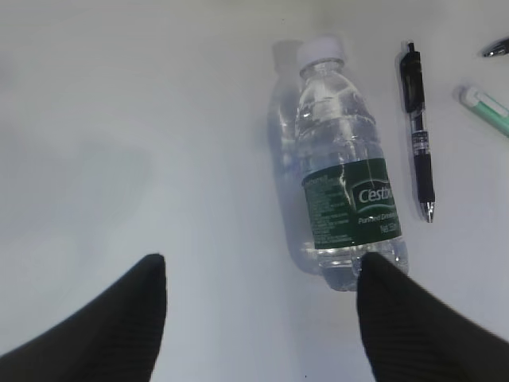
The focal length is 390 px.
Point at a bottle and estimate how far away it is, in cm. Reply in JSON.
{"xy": [352, 212], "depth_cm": 25.3}
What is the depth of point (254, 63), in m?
0.32
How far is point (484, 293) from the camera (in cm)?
31.3
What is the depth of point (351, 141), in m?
0.26
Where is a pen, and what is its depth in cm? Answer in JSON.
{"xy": [410, 68], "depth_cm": 32.1}
